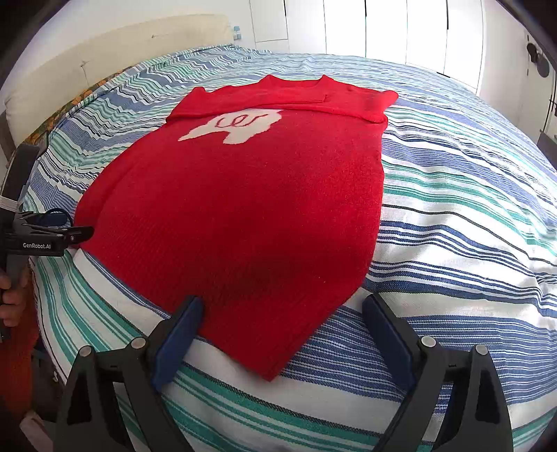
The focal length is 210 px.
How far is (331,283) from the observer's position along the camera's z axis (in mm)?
98

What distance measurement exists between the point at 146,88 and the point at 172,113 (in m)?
0.492

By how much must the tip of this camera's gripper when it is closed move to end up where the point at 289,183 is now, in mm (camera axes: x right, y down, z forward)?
(4, -72, 8)

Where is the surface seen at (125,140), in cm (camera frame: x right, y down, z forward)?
(-30.8, -19.4, 30.9)

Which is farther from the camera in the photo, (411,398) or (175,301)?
(175,301)

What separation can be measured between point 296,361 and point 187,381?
5.1 centimetres

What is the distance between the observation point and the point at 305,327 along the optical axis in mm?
87

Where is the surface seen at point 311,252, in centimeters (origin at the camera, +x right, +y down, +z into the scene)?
(1.5, 0.7, 10.6)

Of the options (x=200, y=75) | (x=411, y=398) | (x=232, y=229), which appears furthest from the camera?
(x=200, y=75)

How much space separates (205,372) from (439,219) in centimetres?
16.4

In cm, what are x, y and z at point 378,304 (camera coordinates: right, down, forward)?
(4.3, 2.9, 8.5)

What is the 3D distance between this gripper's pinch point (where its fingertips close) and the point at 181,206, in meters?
0.094

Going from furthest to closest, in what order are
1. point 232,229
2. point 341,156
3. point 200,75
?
point 200,75, point 341,156, point 232,229

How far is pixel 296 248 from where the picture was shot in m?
0.108

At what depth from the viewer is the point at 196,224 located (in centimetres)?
12.7

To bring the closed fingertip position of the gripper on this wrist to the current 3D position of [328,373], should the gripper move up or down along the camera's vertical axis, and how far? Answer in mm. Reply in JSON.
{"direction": "down", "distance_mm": 21}

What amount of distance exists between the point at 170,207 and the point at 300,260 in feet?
0.340

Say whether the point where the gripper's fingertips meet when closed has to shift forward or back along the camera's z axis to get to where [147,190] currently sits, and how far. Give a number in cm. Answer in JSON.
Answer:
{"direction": "forward", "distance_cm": 3.0}

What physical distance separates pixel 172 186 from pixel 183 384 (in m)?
0.144

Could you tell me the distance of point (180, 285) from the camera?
0.345 feet

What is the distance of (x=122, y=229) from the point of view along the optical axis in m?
0.134

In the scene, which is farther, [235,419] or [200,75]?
[200,75]

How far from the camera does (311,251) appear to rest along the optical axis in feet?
0.348

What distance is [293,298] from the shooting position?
0.094m

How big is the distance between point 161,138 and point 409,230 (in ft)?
1.020

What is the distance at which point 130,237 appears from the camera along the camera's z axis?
12.8cm

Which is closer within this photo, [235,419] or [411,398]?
[411,398]
